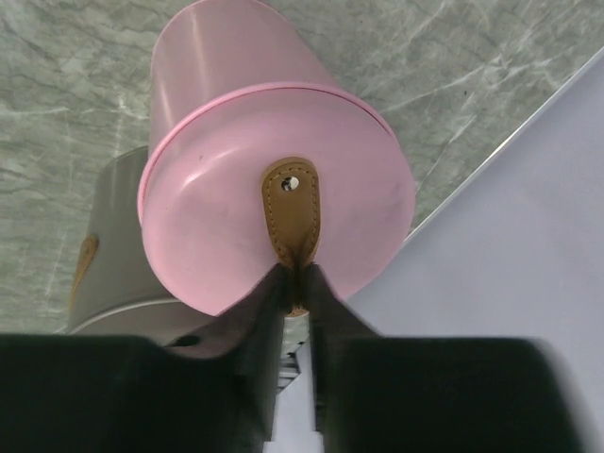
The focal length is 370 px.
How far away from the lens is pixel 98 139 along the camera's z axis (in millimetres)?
255

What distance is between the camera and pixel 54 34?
209 millimetres

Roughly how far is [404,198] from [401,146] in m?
0.206

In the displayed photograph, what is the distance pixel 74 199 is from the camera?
27.9cm

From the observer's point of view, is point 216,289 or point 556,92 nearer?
point 216,289

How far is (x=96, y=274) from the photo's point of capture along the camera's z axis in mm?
189

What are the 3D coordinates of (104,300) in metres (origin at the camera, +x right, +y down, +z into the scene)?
(-0.095, 0.035, 0.172)

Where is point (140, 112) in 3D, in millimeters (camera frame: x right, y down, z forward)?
(-115, -76, 251)

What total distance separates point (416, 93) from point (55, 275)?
346mm

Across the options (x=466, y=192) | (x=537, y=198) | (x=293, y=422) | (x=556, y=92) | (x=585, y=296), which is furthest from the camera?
(x=293, y=422)

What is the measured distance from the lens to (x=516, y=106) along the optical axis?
34.3cm

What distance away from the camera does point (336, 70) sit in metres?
0.271

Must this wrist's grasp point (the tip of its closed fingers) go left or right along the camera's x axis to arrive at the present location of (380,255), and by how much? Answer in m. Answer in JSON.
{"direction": "right", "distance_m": 0.036}

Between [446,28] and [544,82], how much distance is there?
0.418 feet

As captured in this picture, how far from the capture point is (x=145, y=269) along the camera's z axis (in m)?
0.180

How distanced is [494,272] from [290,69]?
34.5cm

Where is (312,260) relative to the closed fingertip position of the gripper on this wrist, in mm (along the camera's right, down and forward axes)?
(7, -4, -4)

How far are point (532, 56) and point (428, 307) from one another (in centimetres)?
27.6

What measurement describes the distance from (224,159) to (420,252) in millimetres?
386

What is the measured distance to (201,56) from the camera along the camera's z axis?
0.500 ft

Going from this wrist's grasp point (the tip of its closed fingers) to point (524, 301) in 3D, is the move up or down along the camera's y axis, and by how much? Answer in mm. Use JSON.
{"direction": "down", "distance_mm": 57}

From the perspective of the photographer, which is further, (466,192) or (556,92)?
(466,192)

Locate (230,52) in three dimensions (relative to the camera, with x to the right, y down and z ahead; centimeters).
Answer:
(-3.1, -6.8, 14.6)

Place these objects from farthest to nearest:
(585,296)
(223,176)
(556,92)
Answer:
1. (556,92)
2. (585,296)
3. (223,176)

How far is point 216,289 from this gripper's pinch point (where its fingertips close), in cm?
3.2

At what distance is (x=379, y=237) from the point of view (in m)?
0.154
